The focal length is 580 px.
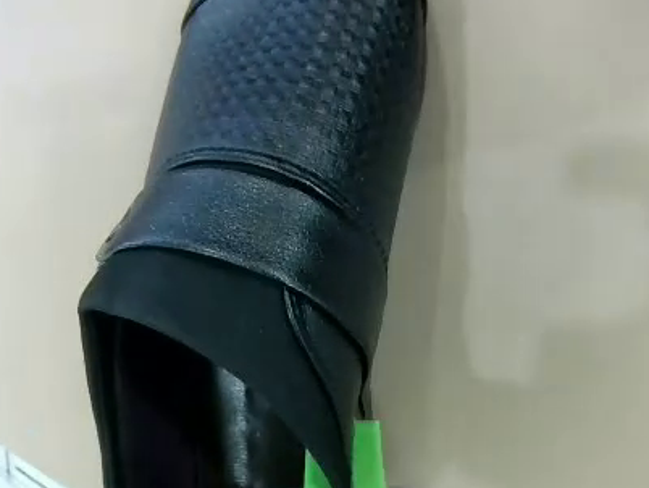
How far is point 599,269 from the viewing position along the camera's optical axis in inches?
7.18

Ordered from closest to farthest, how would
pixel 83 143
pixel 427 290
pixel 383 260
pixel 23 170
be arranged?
pixel 383 260
pixel 427 290
pixel 83 143
pixel 23 170

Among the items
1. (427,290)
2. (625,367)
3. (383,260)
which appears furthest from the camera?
(427,290)

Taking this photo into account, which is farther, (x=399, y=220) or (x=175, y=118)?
(x=399, y=220)

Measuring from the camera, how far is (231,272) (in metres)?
0.114

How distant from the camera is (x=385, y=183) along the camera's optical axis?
0.469 ft

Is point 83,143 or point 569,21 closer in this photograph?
point 569,21

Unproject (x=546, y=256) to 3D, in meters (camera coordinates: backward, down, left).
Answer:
(-0.190, 0.003, -0.075)

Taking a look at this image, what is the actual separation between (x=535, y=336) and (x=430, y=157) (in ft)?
0.239

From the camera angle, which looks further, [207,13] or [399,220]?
[399,220]

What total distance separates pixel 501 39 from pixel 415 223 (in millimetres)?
73

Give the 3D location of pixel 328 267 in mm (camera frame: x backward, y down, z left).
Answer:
(-122, 5, -1)

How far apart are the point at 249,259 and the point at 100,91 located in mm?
200

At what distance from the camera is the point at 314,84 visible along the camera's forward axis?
0.135m

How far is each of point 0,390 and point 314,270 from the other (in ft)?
1.017

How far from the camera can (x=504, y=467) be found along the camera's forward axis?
7.88 inches

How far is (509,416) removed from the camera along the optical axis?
199mm

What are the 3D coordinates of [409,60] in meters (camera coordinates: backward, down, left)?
(-0.152, -0.050, -0.022)

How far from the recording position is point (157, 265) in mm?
116

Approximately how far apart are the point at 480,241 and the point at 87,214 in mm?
192

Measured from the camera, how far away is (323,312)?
0.119m

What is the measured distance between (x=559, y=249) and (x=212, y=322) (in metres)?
0.128

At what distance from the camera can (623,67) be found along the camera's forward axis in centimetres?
17.3
